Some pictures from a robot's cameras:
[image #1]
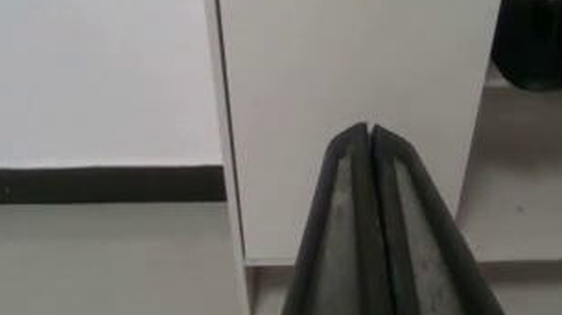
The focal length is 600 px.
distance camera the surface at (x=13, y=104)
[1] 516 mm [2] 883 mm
[2] 883 mm

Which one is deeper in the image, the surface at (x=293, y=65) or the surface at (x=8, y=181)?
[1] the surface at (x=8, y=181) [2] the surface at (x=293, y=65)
[1] the surface at (x=8, y=181)

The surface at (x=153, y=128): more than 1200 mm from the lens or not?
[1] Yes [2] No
[2] No

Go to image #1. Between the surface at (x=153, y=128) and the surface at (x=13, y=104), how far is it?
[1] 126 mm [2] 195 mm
[2] 195 mm

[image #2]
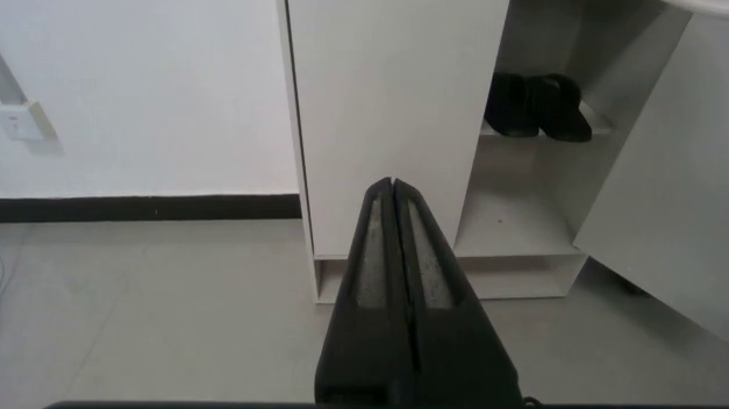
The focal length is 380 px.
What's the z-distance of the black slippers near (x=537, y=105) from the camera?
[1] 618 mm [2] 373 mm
[1] 618 mm

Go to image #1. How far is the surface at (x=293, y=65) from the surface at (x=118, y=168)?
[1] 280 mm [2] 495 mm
[2] 495 mm

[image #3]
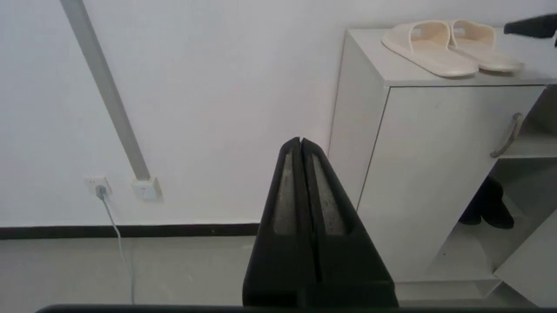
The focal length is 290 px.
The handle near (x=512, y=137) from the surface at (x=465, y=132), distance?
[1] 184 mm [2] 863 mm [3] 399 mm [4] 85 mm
[4] 85 mm

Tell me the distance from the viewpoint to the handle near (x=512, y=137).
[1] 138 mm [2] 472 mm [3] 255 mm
[2] 472 mm

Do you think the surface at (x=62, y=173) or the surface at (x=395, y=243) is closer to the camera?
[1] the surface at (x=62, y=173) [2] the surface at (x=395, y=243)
[2] the surface at (x=395, y=243)

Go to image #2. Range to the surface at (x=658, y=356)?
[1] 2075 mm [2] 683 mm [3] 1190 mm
[2] 683 mm

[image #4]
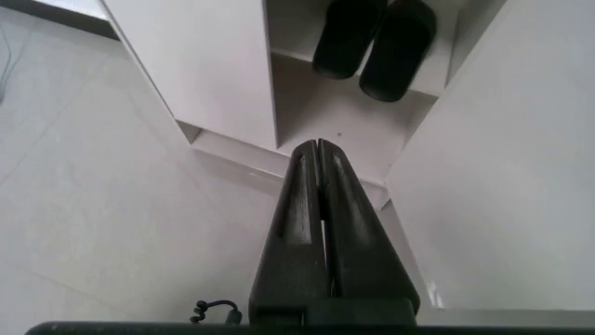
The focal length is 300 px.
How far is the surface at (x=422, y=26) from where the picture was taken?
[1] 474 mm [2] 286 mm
[1] 474 mm

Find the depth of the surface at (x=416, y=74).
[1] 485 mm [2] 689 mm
[1] 485 mm

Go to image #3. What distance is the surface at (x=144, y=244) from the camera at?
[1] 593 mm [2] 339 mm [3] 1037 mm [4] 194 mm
[3] 1037 mm

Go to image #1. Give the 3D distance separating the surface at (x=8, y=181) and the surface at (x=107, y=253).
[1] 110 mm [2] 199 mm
[2] 199 mm

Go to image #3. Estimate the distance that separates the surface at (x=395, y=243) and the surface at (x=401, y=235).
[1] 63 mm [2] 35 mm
[2] 35 mm

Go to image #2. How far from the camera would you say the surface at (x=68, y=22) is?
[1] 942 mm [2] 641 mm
[2] 641 mm

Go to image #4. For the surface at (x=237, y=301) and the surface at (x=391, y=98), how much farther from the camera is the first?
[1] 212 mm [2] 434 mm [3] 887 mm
[1] 212 mm

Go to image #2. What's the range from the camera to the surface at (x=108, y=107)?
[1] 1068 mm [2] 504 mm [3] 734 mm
[3] 734 mm

